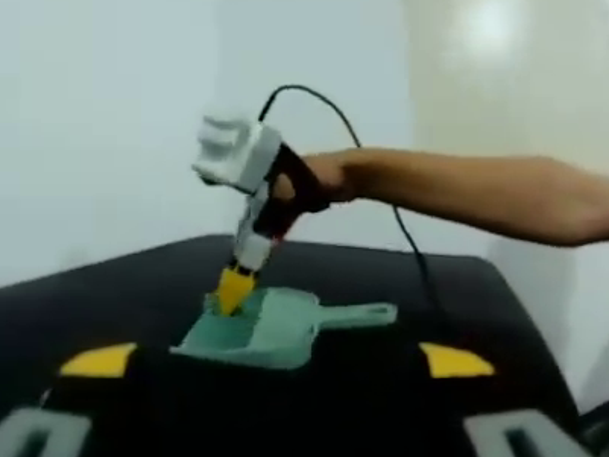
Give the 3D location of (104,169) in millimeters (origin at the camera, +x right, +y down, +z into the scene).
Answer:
(-368, -103, 497)

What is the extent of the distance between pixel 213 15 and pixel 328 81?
1.274 feet

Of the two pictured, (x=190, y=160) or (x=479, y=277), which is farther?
(x=190, y=160)

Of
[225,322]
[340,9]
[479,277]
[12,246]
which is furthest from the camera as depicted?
[340,9]

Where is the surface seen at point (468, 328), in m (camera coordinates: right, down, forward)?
(0.185, 0.115, 0.313)

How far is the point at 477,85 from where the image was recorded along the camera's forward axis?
1.890 ft

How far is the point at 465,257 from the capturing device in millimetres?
620

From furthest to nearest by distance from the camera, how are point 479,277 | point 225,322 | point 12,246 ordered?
point 479,277 → point 12,246 → point 225,322

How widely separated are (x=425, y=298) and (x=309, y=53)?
2.007 ft

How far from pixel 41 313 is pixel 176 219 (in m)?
0.448

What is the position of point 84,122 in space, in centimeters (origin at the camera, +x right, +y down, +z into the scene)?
(-38.3, -18.0, 43.7)

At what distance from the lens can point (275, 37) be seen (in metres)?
0.716

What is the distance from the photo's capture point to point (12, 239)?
0.335 meters

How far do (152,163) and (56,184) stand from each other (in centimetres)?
23.4

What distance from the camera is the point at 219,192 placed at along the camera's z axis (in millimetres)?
834

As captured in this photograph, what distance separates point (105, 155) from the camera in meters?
0.496

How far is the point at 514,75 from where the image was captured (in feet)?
1.762

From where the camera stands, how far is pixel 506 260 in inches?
23.87

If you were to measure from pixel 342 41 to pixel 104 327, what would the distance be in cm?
73.8

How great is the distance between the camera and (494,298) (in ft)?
1.281

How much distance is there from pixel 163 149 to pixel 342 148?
403 mm

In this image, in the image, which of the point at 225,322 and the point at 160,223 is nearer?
the point at 225,322
